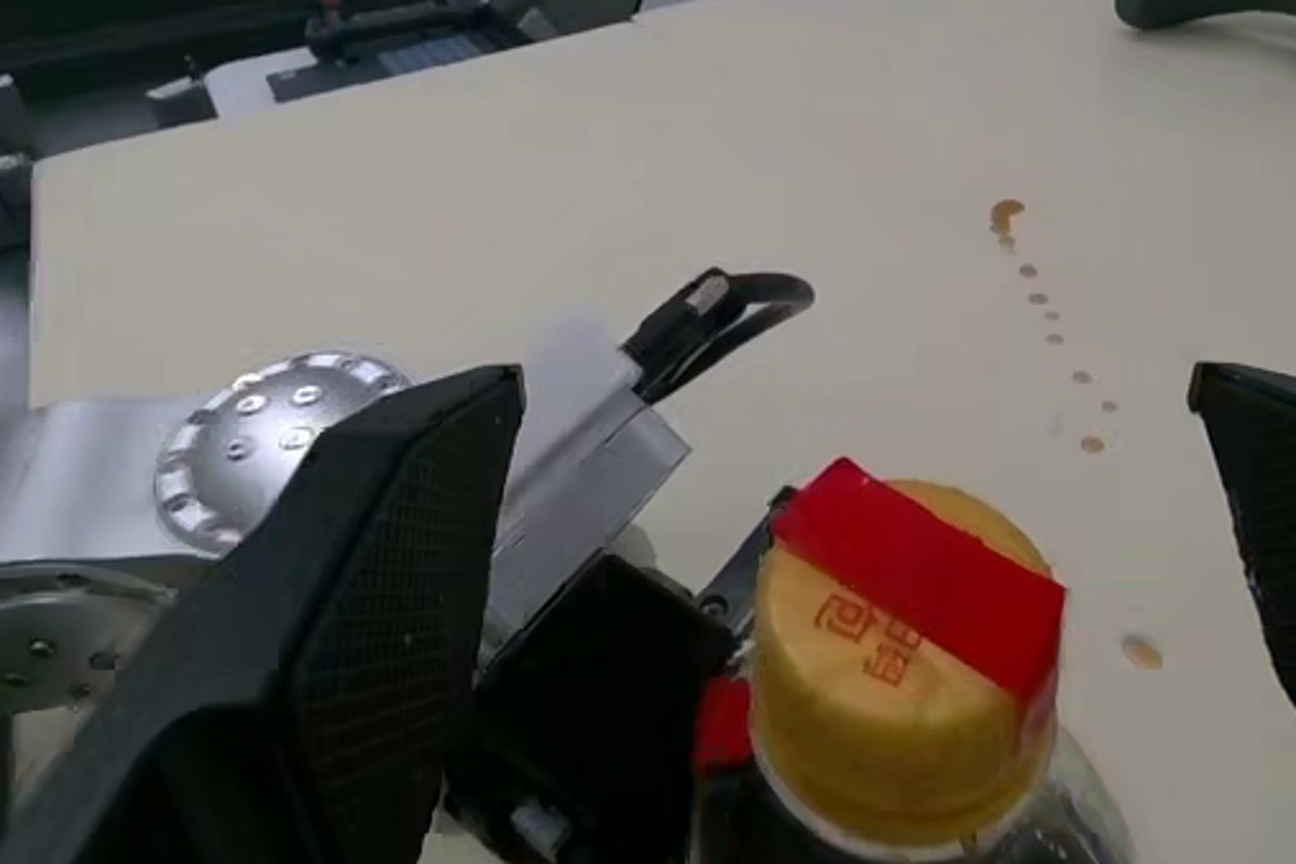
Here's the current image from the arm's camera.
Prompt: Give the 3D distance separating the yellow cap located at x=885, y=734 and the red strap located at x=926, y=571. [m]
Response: 0.017 m

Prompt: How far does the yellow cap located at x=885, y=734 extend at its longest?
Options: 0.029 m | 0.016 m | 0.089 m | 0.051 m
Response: 0.029 m

